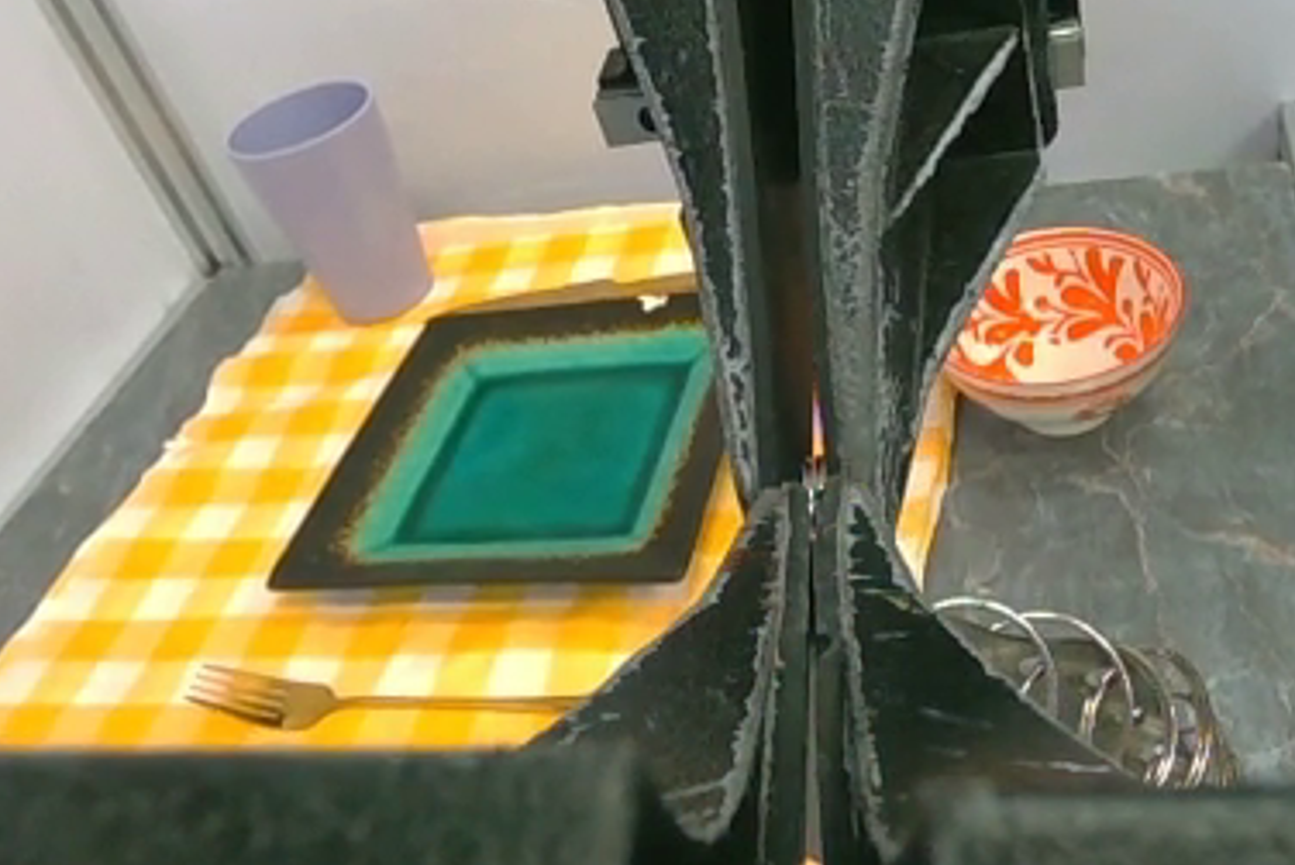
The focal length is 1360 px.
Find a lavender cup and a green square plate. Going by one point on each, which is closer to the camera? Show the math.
Lavender cup: pixel (332, 198), depth: about 76.2 cm
Green square plate: pixel (532, 456), depth: about 66.9 cm
Depths: 66.9 < 76.2
Closer to the camera: green square plate
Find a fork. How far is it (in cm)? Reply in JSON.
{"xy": [366, 701], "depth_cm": 57.4}
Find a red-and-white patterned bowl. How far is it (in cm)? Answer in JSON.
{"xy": [1065, 322], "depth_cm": 64.6}
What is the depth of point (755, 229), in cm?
16.4
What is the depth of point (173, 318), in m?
0.884
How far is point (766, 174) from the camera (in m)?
0.168
